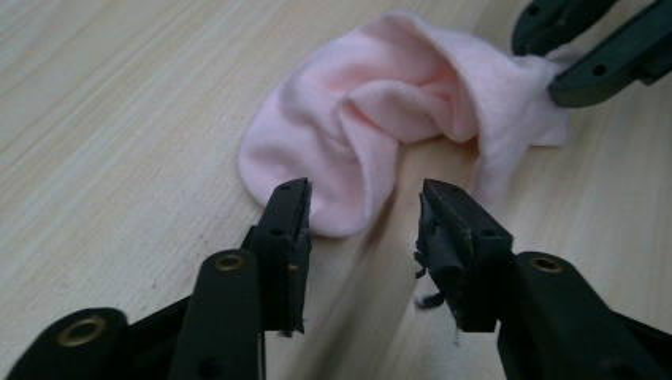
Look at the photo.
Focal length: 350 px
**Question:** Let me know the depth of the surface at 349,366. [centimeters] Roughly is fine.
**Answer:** Approx. 10cm.

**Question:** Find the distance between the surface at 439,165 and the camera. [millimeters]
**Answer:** Approx. 131mm.

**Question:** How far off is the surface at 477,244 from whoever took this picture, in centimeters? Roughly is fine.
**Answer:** Approx. 7cm.

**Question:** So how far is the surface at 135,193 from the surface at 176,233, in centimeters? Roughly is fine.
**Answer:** Approx. 2cm.

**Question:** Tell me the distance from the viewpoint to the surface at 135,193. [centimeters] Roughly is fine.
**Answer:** Approx. 12cm.

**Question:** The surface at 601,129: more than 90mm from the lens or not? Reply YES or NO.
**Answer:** YES.

